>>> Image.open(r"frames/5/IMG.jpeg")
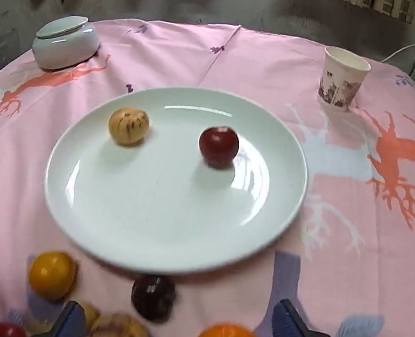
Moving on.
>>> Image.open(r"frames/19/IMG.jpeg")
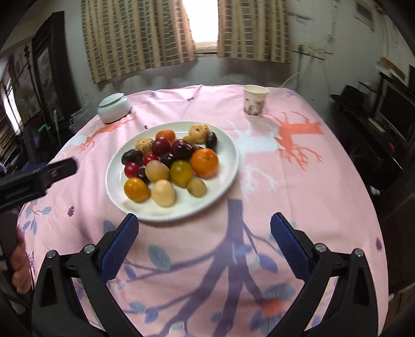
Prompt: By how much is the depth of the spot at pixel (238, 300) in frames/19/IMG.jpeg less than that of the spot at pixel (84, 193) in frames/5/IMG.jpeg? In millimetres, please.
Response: 139 mm

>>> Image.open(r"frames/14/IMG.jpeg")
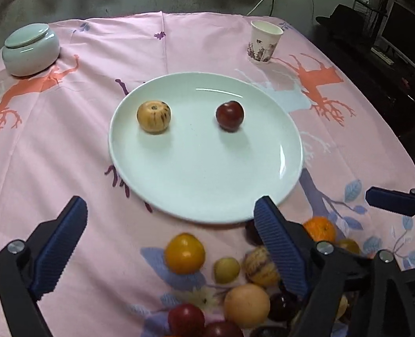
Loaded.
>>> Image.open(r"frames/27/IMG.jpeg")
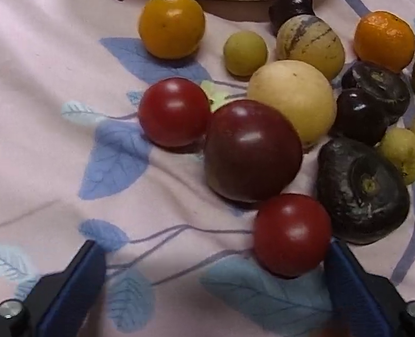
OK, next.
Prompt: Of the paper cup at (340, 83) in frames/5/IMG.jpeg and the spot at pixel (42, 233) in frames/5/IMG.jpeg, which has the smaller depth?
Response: The spot at pixel (42, 233) in frames/5/IMG.jpeg

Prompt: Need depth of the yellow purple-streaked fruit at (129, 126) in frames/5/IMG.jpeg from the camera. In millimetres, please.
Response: 312 mm

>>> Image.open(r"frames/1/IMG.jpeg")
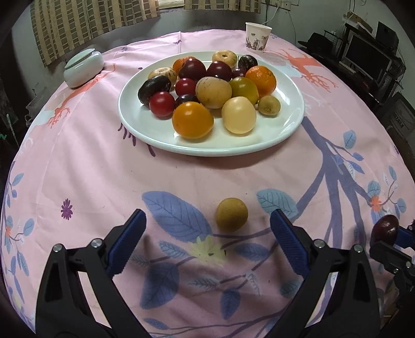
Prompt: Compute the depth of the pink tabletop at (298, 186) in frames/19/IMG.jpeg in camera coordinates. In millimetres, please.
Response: 238 mm

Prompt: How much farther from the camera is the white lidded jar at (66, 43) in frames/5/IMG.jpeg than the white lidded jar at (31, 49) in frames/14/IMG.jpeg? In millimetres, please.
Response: 157 mm

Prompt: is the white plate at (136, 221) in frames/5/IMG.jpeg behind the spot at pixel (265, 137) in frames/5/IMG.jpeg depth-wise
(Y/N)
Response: N

